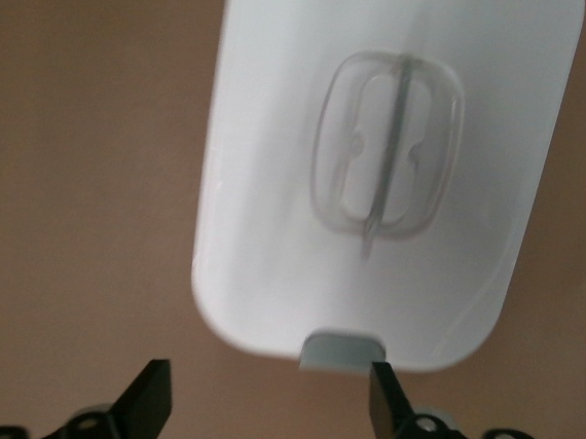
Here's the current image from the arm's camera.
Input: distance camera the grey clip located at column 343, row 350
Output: 295 mm.
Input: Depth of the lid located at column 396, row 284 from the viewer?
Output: 291 mm.
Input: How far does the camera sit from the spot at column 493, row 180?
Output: 293 mm.
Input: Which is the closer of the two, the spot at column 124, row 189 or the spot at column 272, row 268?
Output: The spot at column 272, row 268.
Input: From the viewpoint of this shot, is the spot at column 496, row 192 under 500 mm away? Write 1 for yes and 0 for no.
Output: 1
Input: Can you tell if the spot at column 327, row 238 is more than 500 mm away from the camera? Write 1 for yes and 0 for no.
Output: 0
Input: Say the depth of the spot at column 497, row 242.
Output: 303 mm.
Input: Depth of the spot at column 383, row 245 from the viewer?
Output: 289 mm.
